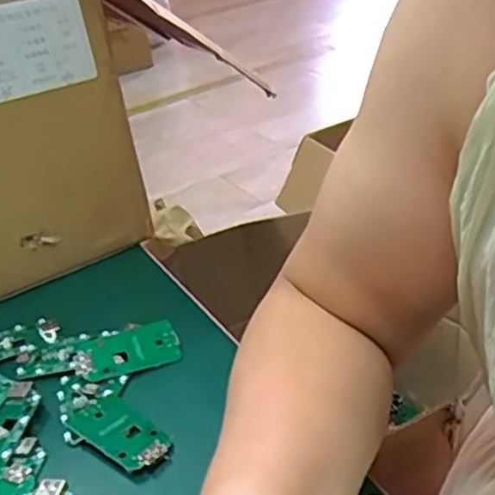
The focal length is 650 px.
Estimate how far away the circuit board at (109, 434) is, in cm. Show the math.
Edge pixels: (75, 404), (157, 463)
Real span ~ 5.7 cm
Apparent span = sqrt((157 - 75)**2 + (463 - 404)**2) = 101 px
Distance = focal length * real span / apparent span = 650 * 5.7 / 101 = 36.7 cm
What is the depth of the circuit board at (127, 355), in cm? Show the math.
Edge pixels: (73, 366), (179, 339)
Real span ~ 6.9 cm
Apparent span = sqrt((179 - 73)**2 + (366 - 339)**2) = 109 px
Distance = focal length * real span / apparent span = 650 * 6.9 / 109 = 41.1 cm
